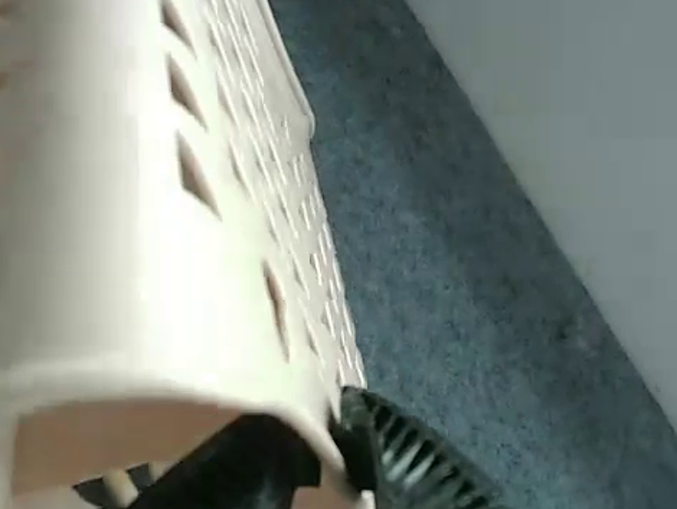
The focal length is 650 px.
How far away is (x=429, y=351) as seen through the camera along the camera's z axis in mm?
311

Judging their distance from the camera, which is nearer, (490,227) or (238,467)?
(238,467)

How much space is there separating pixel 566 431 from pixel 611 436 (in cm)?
4.1

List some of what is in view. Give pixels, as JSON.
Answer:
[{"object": "basket wall", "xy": [113, 206]}]

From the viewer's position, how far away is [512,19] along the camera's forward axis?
1.314 feet

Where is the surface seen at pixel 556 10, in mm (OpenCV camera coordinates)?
(128, -143, 381)

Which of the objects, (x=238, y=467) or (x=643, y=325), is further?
(x=643, y=325)

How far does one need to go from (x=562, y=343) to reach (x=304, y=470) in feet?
0.980

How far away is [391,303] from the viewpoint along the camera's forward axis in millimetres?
310

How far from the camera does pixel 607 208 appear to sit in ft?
1.294

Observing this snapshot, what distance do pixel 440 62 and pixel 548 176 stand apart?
0.344 feet

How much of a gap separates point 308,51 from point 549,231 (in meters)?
0.193

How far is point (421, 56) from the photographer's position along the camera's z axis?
0.425 metres

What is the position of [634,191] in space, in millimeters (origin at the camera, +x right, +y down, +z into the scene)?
(176, -38, 381)

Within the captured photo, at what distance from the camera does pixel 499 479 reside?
0.298 m

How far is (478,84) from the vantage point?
0.428 meters

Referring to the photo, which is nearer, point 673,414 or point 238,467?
point 238,467

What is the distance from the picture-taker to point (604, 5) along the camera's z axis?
14.31 inches
